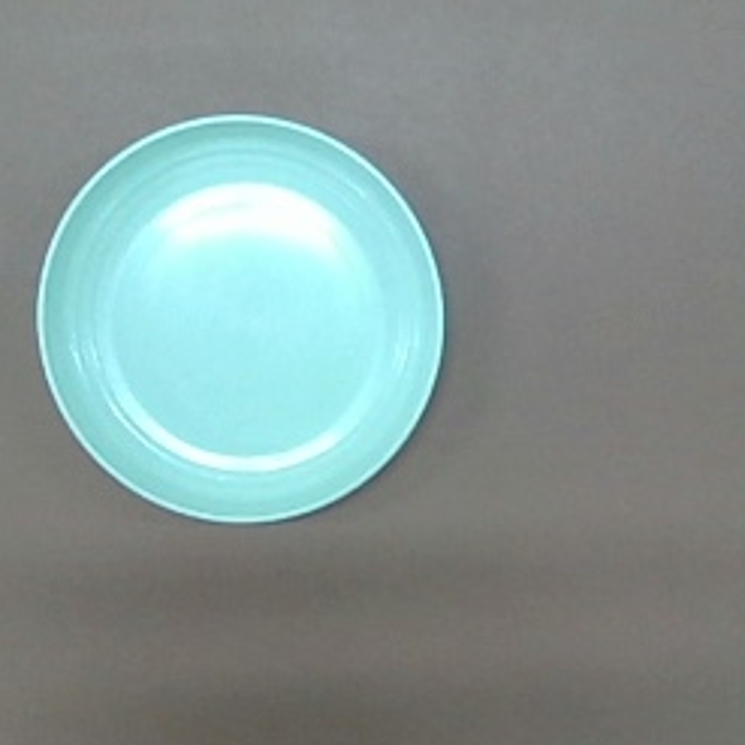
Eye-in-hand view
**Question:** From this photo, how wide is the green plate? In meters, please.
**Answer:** 0.198 m.

